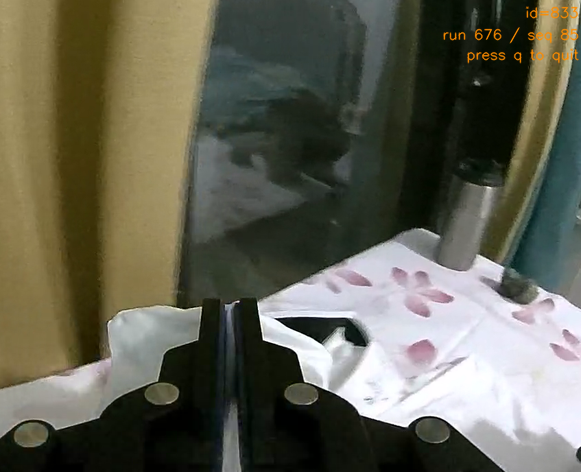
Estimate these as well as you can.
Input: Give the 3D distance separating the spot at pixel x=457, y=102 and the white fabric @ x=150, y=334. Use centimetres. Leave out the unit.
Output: 98.3
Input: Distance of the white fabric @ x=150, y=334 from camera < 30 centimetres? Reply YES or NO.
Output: YES.
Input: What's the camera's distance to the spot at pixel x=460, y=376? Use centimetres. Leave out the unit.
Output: 43.4
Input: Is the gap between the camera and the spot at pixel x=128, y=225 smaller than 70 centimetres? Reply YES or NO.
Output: YES.
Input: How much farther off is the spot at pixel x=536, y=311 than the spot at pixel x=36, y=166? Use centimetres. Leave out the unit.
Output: 27.8
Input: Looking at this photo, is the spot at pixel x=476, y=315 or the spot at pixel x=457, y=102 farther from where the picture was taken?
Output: spot at pixel x=457, y=102
